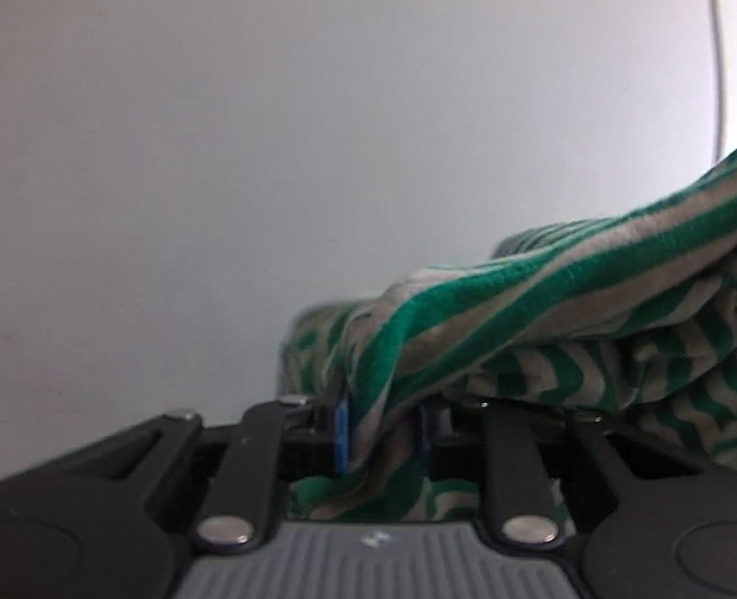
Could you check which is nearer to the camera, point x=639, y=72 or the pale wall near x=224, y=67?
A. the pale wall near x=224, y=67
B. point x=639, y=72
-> A.
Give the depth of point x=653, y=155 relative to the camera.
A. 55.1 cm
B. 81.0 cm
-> A.
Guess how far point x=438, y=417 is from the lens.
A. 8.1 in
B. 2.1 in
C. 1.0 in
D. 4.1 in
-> D.
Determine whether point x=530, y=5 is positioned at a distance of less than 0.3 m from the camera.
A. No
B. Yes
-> A.
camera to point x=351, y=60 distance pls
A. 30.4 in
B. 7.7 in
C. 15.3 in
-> C.
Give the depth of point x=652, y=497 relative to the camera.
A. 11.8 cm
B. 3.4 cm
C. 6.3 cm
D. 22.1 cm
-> C.
